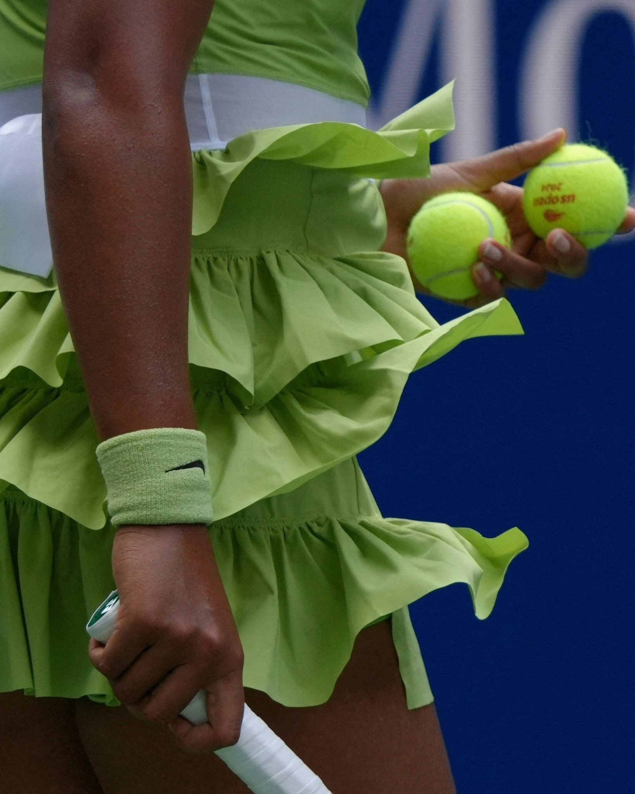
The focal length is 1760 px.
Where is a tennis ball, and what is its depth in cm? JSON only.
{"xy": [577, 194], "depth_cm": 113.1}
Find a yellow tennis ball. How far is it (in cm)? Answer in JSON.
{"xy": [452, 241], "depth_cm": 109.8}
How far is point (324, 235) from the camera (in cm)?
85.8
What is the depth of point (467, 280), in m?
1.109
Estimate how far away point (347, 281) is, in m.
0.867
